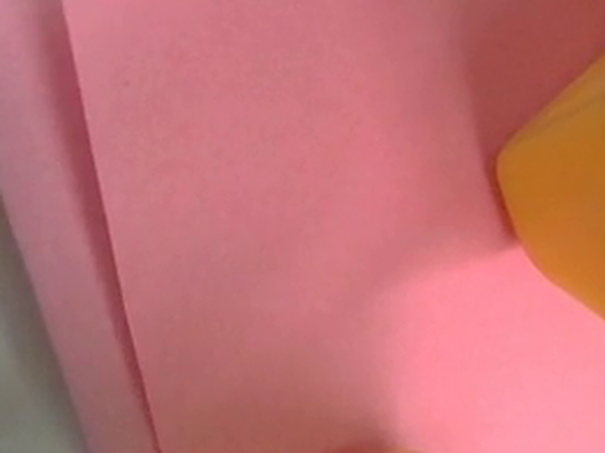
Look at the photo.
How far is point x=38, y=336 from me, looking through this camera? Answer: 3.2 in
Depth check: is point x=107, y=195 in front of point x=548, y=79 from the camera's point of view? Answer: yes
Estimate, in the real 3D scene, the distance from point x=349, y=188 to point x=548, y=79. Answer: 1.2 in
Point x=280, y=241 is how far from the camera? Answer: 3.5 in
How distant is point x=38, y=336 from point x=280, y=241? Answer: 0.9 in
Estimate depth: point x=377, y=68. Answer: 3.7 in
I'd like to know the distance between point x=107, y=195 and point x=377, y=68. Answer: 1.2 in
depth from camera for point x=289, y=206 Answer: 3.5 in
